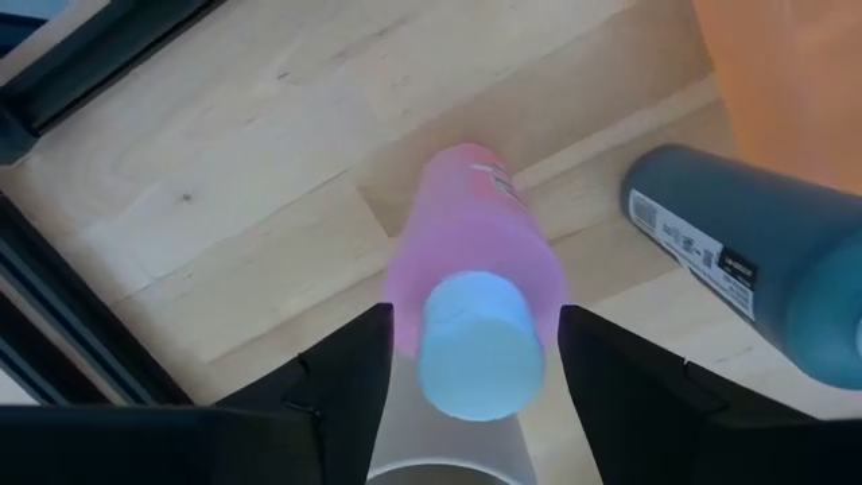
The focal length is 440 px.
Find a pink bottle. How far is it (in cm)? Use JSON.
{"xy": [477, 291], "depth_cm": 9.3}
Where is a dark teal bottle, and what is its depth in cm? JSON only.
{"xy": [761, 229], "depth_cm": 13.2}
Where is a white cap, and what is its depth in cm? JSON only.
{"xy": [480, 345], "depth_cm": 8.7}
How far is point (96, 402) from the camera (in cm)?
30.3
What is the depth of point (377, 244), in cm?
25.6
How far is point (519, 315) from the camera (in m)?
0.090
